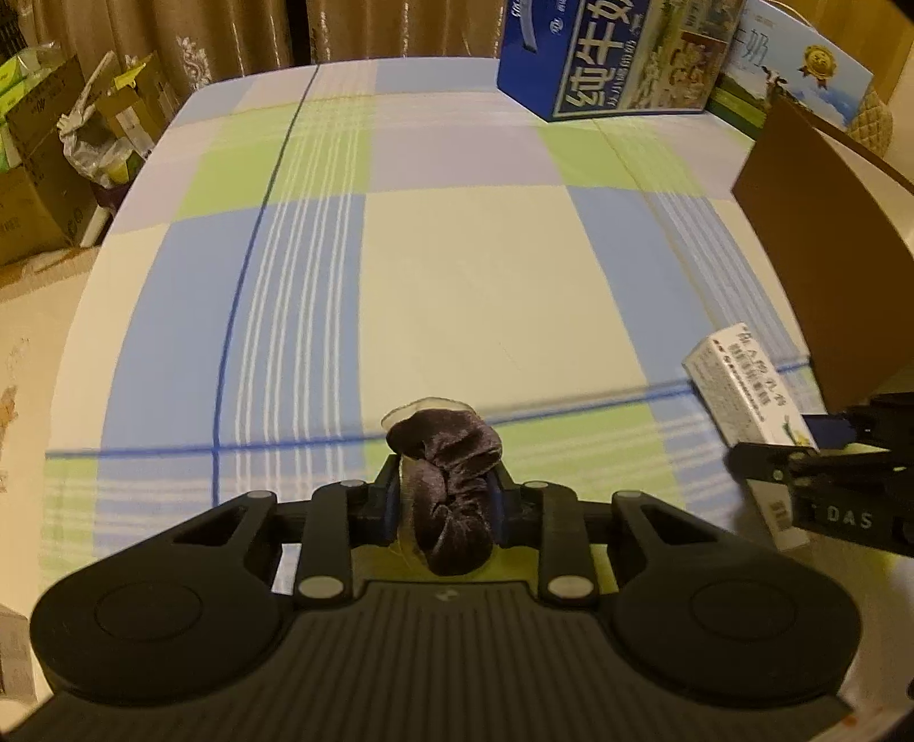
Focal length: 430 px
Input: Would the dark velvet scrunchie go between two walls 5.3 centimetres apart? Yes or no?
Output: yes
Input: Which sits closer to the camera, the blue milk carton or the bench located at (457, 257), in this frame?
Output: bench
Input: From the camera, how far is the dark velvet scrunchie, in centimeters? Roughly is fine.
Output: 13
